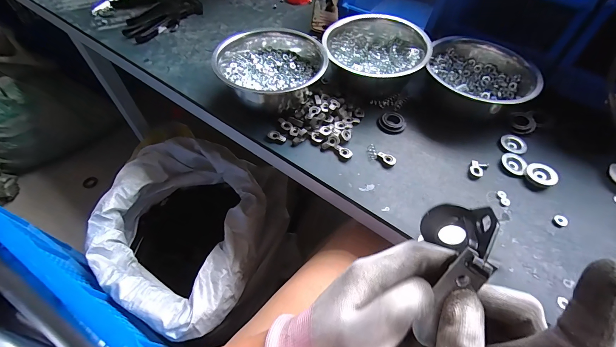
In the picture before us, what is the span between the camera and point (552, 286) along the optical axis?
33.5 centimetres

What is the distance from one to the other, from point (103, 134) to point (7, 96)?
1.066 ft

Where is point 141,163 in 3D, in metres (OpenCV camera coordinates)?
(-0.389, -0.023, 0.666)

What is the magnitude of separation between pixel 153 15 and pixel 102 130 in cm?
72.6

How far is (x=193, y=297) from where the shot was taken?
51.0cm

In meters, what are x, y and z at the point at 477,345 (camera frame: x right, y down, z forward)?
(0.092, 0.093, 0.154)

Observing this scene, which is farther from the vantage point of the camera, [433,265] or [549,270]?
[549,270]

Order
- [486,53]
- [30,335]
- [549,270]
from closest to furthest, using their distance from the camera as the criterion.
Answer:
[549,270] → [486,53] → [30,335]

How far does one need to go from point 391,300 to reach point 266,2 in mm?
756

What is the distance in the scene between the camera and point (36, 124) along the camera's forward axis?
950 millimetres

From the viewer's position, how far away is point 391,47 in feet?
1.764

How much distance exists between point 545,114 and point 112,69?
97.5 centimetres

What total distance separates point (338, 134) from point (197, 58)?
339 millimetres

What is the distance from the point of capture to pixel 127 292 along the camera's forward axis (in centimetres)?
51.7

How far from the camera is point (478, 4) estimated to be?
0.680 m

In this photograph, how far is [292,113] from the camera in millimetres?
470

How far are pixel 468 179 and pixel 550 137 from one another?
184 millimetres

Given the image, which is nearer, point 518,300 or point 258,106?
point 518,300

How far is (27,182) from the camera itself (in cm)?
98.3

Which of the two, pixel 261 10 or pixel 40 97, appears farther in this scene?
pixel 40 97

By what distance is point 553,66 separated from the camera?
1.556 feet

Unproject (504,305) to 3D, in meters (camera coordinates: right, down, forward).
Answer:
(0.114, 0.076, 0.165)

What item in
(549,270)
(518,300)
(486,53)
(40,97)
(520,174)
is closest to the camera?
(518,300)
